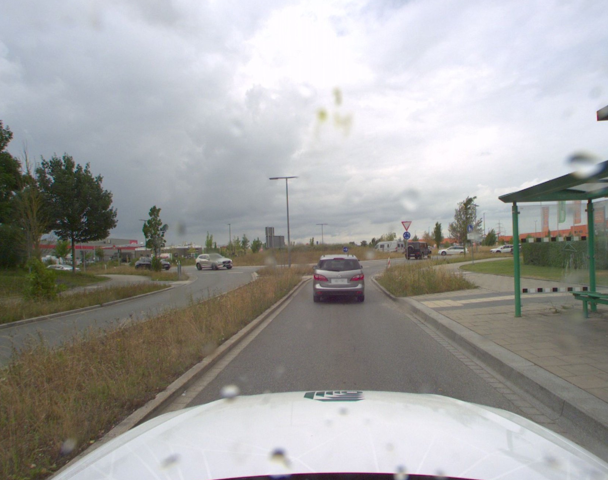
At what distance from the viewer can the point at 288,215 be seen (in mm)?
26826

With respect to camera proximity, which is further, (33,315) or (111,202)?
(111,202)

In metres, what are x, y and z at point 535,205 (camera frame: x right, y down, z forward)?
(4.63, -0.67, 6.88)

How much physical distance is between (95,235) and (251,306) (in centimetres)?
2215

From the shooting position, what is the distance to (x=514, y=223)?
6927 millimetres

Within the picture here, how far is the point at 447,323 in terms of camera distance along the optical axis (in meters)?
6.75

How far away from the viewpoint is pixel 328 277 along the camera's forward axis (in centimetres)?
1144

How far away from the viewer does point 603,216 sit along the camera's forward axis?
651cm

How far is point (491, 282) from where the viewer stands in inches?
521

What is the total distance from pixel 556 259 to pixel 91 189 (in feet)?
97.8

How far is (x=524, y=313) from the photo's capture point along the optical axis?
7.03 m

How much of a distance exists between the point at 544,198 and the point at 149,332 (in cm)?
786

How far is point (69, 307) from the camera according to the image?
12.9 metres

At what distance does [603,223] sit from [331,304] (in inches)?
285

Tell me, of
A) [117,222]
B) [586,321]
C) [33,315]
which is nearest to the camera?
[586,321]

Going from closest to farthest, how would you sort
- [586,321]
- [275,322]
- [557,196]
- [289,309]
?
[586,321] → [557,196] → [275,322] → [289,309]

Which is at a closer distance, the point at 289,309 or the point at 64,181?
the point at 289,309

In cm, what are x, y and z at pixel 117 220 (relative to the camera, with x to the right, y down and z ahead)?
(-1363, -130, 2763)

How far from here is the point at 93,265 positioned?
74482 millimetres

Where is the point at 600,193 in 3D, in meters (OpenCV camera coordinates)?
(5.55, -0.85, 6.38)

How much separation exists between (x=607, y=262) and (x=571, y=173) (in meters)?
13.5

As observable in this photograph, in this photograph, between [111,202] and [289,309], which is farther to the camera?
[111,202]

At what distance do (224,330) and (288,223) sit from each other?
20.0 metres
